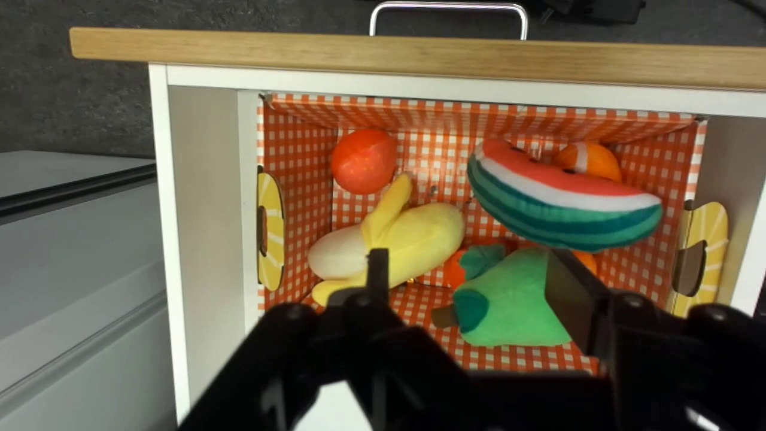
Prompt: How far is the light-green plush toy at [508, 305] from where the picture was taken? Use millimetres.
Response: 277

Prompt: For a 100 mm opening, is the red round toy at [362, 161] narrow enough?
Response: yes

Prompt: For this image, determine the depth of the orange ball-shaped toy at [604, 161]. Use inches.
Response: 12.0

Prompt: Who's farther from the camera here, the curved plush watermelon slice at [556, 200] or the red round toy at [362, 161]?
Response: red round toy

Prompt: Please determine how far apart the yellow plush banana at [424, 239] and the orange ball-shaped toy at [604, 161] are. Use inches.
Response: 5.4

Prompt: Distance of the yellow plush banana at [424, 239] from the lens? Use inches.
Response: 13.1

